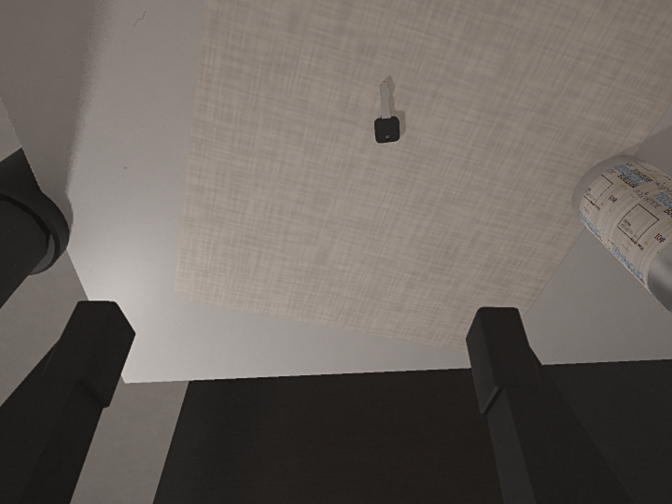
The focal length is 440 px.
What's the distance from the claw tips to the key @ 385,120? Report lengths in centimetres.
Around 27.3 cm

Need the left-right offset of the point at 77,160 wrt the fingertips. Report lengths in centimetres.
Left by 20.5 cm

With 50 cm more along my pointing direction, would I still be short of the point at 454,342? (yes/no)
No

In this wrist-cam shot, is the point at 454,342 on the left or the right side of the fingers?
Right

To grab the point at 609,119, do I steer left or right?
Right

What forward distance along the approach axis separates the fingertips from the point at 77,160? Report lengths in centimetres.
Around 23.4 cm

